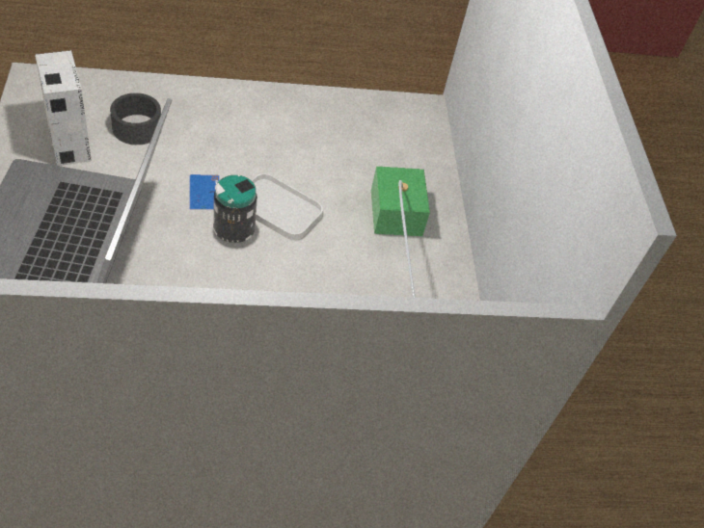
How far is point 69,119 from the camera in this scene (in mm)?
1454

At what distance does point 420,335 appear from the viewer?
0.98m

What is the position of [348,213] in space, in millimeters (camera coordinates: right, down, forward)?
(-6, -92, 1547)

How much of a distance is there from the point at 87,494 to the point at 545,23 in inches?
38.06

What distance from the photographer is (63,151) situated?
1502mm

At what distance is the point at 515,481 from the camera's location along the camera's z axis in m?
2.06

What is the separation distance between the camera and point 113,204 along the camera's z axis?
4.812 feet

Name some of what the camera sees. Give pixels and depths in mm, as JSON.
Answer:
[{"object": "tray", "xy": [284, 207], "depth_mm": 1531}, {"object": "box", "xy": [64, 107], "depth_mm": 1429}, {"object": "laptop", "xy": [55, 223], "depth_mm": 1425}]

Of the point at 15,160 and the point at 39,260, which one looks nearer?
the point at 39,260

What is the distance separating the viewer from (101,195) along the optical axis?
1.48 meters

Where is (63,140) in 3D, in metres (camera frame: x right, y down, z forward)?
(-0.505, -0.217, 1.482)

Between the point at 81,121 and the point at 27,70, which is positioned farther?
the point at 27,70

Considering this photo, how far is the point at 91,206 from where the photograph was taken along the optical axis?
4.781 ft

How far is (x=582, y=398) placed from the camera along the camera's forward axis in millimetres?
2241

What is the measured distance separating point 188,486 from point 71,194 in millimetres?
552

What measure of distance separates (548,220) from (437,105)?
675 millimetres

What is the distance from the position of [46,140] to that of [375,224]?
62.5cm
